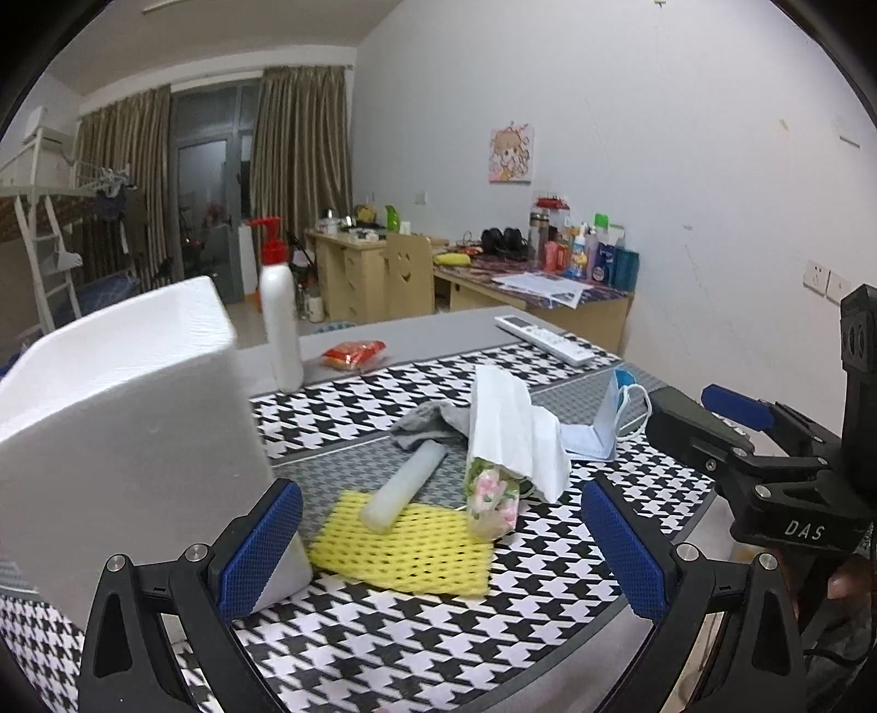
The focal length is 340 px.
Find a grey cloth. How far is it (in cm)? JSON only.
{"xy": [439, 422], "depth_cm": 29.9}
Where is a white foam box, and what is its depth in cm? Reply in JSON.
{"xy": [157, 397], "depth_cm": 8.0}
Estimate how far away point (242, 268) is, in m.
3.103
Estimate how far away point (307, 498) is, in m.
0.237
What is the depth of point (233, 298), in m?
3.246
